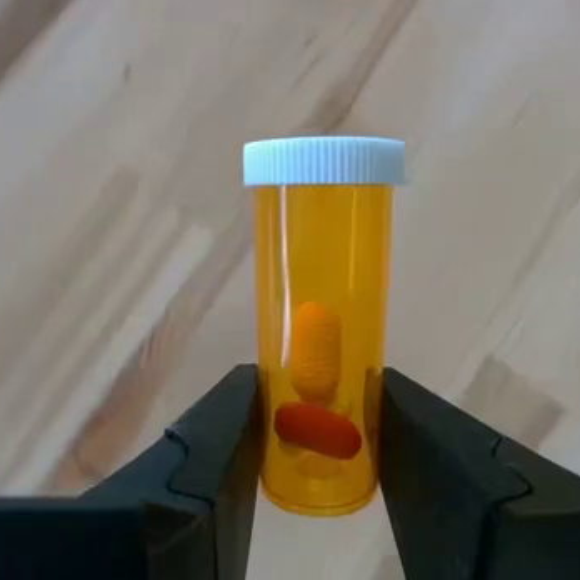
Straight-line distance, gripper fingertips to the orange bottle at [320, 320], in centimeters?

2.5 cm

